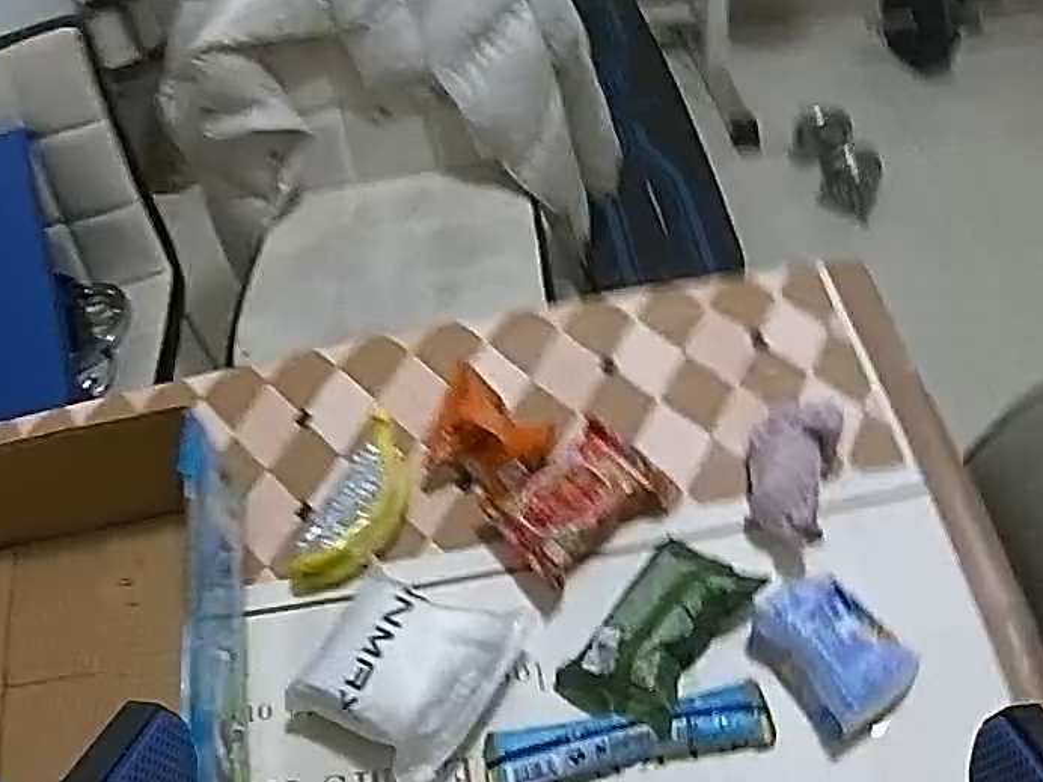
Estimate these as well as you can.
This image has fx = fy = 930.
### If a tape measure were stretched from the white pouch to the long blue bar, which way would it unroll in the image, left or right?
right

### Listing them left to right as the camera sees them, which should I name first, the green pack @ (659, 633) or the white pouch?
the white pouch

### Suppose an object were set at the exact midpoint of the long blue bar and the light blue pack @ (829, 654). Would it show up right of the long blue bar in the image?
yes

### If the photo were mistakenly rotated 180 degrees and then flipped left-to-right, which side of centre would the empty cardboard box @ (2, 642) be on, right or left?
left

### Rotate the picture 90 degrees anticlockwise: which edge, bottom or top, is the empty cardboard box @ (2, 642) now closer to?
bottom

